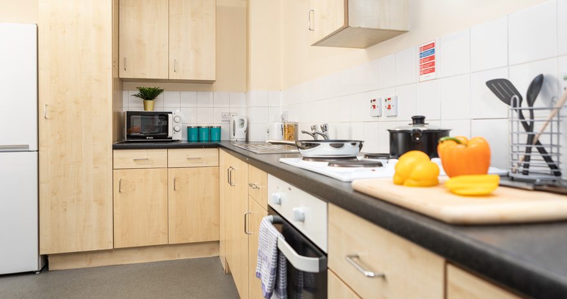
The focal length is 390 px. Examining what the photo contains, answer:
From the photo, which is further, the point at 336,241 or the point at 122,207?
the point at 122,207

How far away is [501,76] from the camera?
1.20m

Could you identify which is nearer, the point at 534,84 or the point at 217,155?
the point at 534,84

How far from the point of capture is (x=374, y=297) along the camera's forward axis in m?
0.71

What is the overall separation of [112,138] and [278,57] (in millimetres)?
1610

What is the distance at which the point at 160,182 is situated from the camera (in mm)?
3033

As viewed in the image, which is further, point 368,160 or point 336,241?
point 368,160

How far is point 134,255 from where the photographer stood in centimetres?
307

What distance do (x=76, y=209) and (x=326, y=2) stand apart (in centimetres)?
232

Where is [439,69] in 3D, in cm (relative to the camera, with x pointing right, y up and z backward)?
(58, 30, -147)

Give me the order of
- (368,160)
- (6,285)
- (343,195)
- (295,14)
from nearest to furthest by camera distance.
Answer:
(343,195), (368,160), (6,285), (295,14)

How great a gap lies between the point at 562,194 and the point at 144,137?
2992mm

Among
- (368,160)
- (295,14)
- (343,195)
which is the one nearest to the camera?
(343,195)

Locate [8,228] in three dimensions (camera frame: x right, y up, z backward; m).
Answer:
(-1.92, -0.55, -2.74)

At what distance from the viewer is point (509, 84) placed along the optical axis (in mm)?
1063

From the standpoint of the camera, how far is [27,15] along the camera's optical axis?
3162 millimetres

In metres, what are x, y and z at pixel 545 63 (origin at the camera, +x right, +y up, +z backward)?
(0.70, 0.23, -1.05)

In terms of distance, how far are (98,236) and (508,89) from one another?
9.31 ft

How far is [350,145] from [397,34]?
1.99ft

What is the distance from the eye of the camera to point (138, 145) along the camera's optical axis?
116 inches

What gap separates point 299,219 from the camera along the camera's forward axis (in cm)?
111

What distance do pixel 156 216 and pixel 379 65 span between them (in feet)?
6.76

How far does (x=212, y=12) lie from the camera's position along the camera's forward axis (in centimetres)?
340
